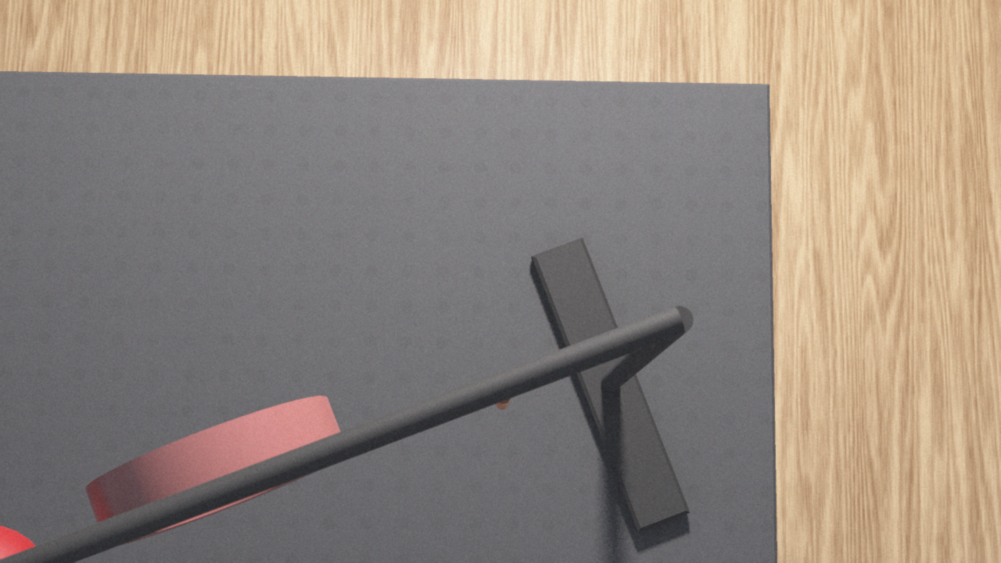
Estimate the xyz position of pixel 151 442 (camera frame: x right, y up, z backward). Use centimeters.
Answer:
(-18.9, -8.7, -82.9)

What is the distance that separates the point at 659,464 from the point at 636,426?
2.4 centimetres

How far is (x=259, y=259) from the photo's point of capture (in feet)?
2.77

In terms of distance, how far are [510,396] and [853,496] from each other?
96.7 cm

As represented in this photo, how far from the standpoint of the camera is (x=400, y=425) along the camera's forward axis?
1.798ft

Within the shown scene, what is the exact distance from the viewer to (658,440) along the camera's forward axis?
2.703 feet

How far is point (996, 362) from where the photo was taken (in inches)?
57.88

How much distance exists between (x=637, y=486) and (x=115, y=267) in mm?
310

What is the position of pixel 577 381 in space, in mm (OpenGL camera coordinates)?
(42, -55, -840)

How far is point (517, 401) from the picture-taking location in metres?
0.84

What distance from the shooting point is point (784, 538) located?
4.725 ft

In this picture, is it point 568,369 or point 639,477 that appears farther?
point 639,477

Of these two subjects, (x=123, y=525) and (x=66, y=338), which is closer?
(x=123, y=525)

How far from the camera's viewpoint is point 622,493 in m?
0.82

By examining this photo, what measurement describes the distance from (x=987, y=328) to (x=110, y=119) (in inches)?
36.79

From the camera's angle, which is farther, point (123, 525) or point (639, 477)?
point (639, 477)

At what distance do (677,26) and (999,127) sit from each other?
331 mm

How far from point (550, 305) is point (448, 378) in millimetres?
69

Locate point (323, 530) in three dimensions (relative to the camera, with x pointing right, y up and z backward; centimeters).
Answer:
(-9.5, -13.4, -82.4)

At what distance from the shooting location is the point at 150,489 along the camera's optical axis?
56.0cm

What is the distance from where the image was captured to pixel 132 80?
85.9cm
